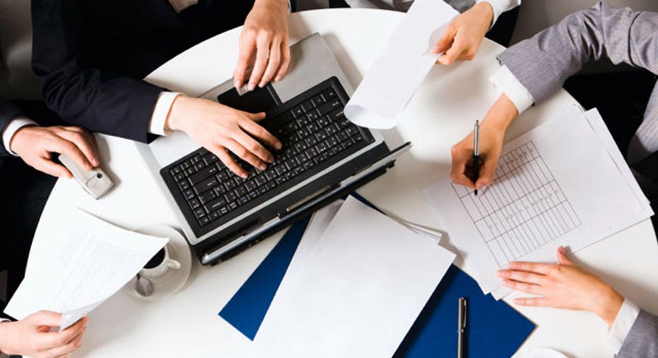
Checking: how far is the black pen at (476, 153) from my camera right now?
1240 mm.
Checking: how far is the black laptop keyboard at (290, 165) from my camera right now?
1250 mm.
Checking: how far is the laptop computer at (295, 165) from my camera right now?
1250 mm.
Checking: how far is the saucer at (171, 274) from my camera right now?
1238 mm.
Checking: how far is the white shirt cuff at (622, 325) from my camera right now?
1197 mm.
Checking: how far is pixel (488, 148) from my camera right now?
1283 mm.
